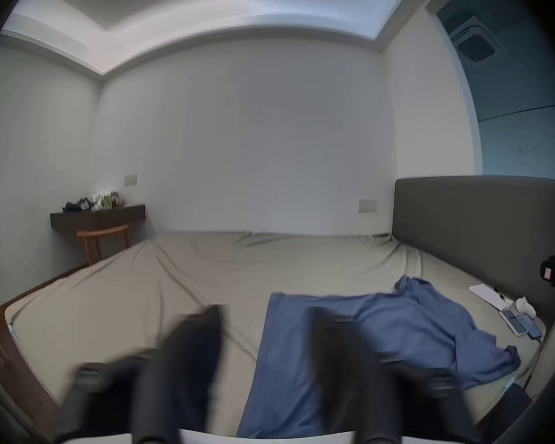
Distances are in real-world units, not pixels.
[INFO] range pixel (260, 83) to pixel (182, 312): 1.683 m
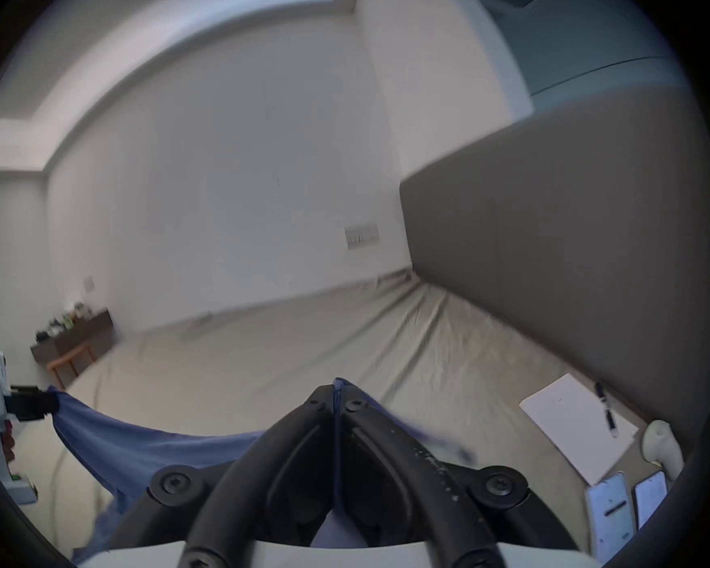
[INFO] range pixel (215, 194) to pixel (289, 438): 1.375 m
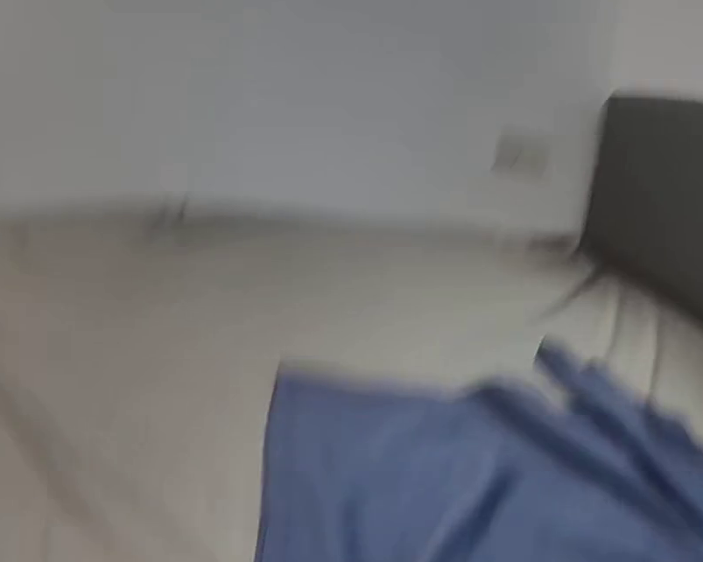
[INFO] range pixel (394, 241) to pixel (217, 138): 0.561 m
